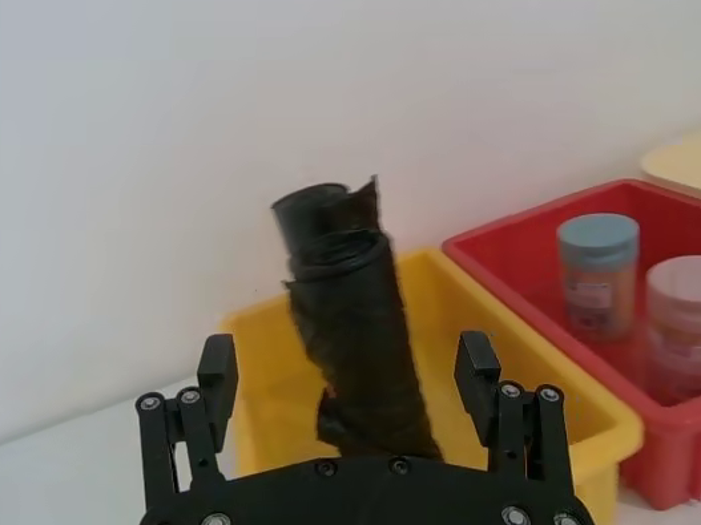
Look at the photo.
* **the blue-lidded jar @ [597, 243] major axis length:** 8.5 cm
* **measured distance the yellow bin @ [446, 303] to the blue-lidded jar @ [597, 243]:** 10.9 cm
* **the garbage bag @ [346, 303] distance to camera:** 21.8 cm
* **more remote of the blue-lidded jar @ [597, 243] and the yellow bin @ [446, 303]:** the yellow bin
